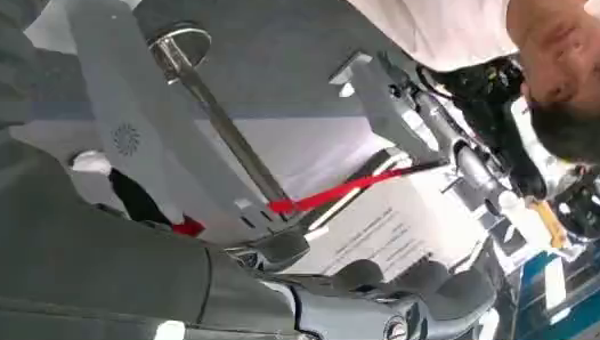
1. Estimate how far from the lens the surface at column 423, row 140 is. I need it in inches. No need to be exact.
136
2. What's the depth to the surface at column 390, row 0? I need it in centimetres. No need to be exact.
87
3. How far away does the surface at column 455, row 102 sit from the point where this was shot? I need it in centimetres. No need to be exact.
201
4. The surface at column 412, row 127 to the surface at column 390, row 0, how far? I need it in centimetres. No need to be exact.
276
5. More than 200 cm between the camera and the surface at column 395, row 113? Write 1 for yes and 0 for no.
1
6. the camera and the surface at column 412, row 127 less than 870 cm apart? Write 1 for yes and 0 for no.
1
